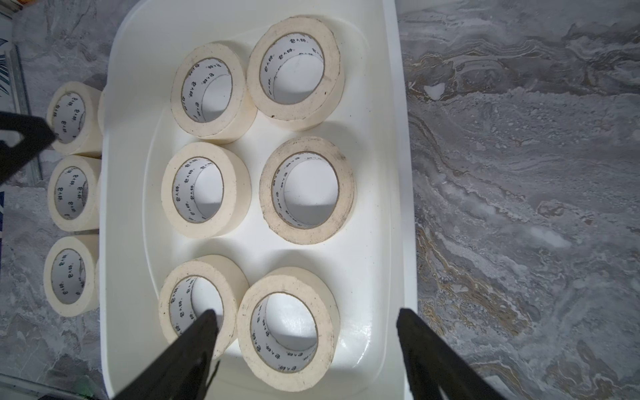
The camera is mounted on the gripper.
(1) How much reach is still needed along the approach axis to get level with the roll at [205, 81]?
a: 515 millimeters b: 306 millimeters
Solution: b
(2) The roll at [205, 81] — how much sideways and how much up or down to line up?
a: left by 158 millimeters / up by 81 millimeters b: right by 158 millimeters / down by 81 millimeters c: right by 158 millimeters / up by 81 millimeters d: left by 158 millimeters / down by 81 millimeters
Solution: a
